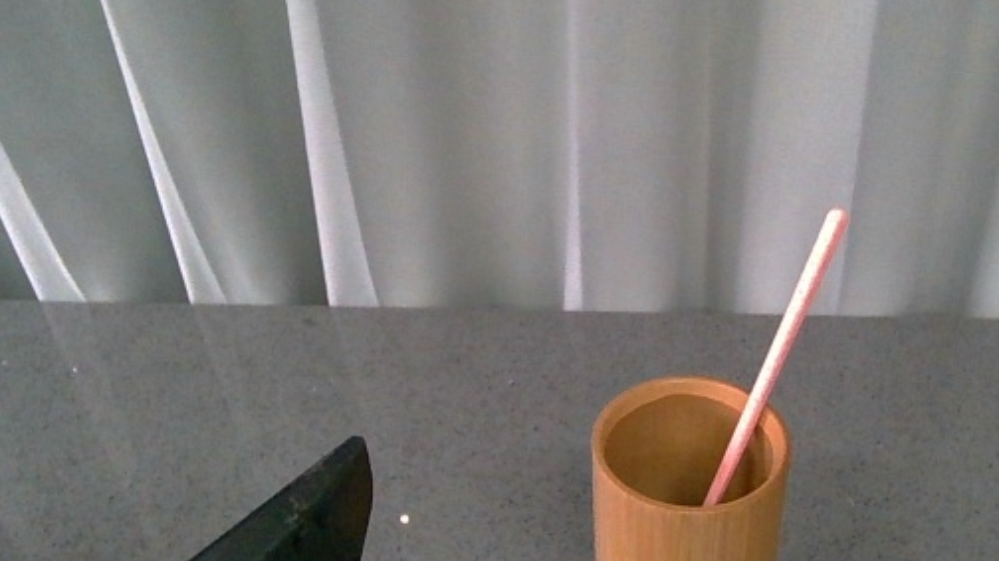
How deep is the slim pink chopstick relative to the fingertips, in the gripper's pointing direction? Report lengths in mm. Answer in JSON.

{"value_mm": 203}

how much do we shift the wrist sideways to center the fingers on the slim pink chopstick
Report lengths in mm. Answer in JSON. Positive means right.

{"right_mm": 78}

